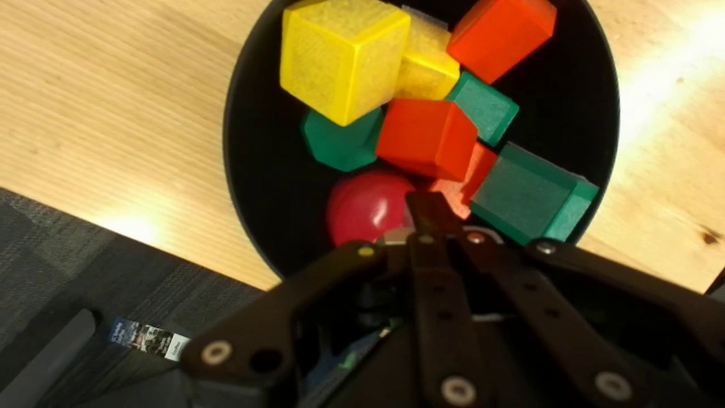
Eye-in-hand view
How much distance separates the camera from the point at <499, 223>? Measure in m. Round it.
~0.19 m
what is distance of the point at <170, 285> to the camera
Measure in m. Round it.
~1.09 m
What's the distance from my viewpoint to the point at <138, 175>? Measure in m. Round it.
~0.24 m
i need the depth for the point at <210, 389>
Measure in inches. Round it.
~3 in
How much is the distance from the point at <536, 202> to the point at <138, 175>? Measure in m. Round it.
~0.21 m
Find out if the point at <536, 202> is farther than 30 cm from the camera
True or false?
false
